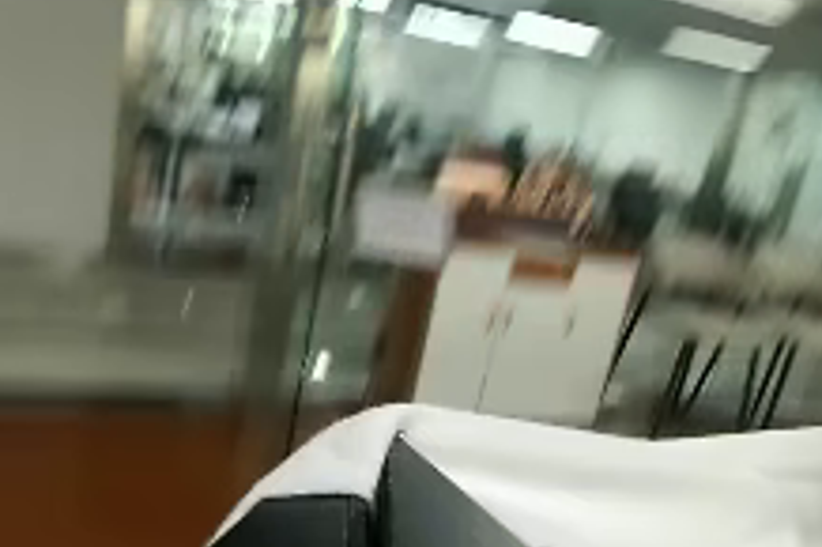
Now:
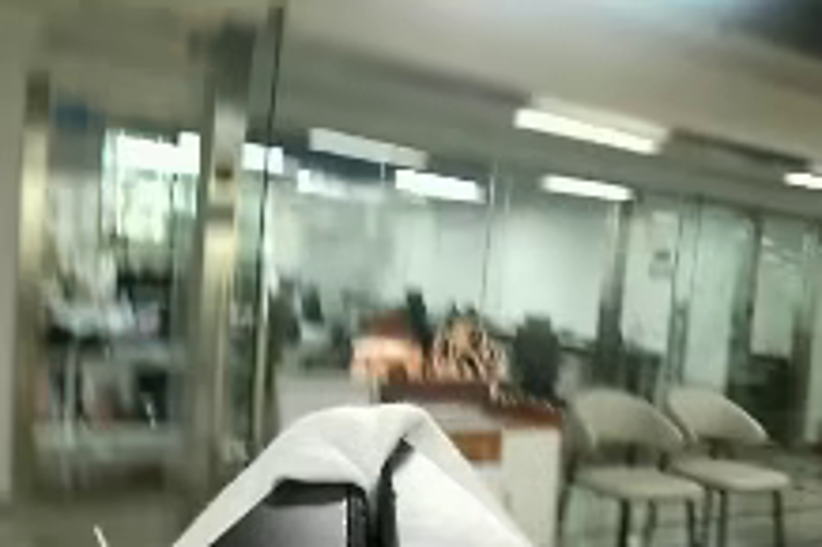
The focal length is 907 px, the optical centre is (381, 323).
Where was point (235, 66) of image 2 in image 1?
out of view
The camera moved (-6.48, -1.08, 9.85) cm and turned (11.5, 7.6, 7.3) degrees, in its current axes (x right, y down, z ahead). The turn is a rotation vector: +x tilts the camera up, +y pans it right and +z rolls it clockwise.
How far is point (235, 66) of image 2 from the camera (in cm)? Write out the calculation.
In image 1: out of view, so can't triangulate
Estimated depth ≈ 240.5 cm
